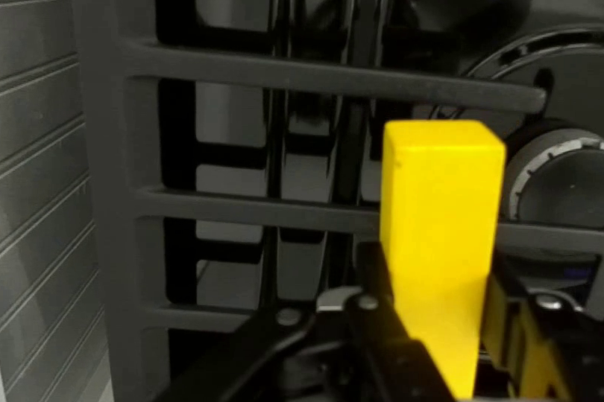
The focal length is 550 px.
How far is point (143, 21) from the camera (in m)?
0.171
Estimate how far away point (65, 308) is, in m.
0.386
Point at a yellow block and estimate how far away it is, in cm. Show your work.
Pixel: (442, 166)
Endpoints: (386, 255), (490, 260)
Apparent span = √((490 − 386)² + (260 − 255)²) = 104 px
Physical span ≈ 2.9 cm
Depth = focal length × physical span / apparent span = 550 × 2.9 / 104 = 15.3 cm
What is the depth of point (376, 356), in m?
0.099
